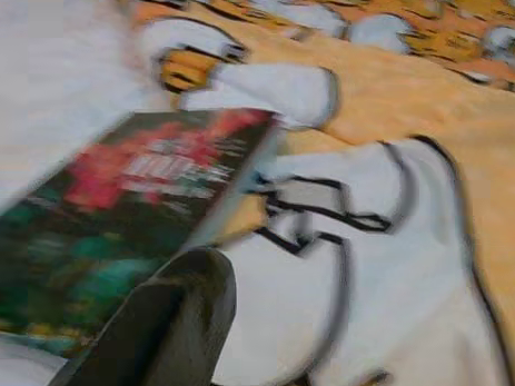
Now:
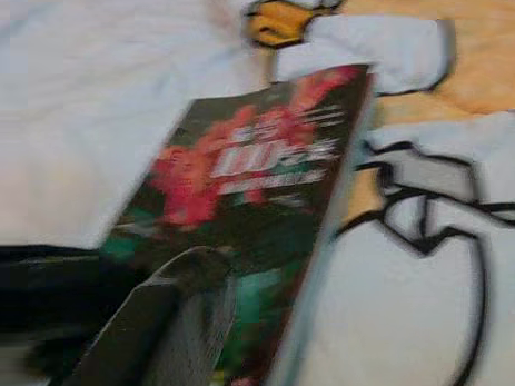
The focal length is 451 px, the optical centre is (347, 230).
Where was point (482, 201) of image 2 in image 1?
[348, 214]
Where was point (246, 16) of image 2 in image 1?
[158, 61]
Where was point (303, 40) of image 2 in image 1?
[209, 84]
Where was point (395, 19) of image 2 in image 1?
[290, 68]
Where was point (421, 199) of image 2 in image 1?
[299, 212]
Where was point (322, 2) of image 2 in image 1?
[229, 52]
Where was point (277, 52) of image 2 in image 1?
[185, 94]
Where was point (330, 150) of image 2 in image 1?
[224, 176]
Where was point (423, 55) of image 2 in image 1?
[312, 98]
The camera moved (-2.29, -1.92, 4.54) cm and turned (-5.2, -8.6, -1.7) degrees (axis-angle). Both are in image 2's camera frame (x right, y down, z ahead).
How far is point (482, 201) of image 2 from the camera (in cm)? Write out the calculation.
Same point in image 1: (348, 214)
Lens distortion: small
Without the rotation = (348, 214) rotated by (5.2, 8.6, 1.7) degrees = (418, 173)
Disparity in x = 418 - 482 = -64 px
Pixels from centre = 418 - 347 = 71 px
Depth = (focal length × move right - pixels from centre × move ahead) / disparity = (451 × (-2.29) - 71 × 4.54) / (-64) = (-1032.79 - 322.34) / (-64) = -1355.13 / (-64) = 21.2 cm
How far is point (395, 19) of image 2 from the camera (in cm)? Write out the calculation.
Same point in image 1: (290, 68)
Lens distortion: small
Without the rotation = (290, 68) rotated by (5.2, 8.6, 1.7) degrees = (363, 21)
Disparity in x = 363 - 395 = -32 px
Pixels from centre = 363 - 347 = 16 px
Depth = (focal length × move right - pixels from centre × move ahead) / disparity = (451 × (-2.29) - 16 × 4.54) / (-32) = (-1032.79 - 72.64) / (-32) = -1105.43 / (-32) = 34.5 cm
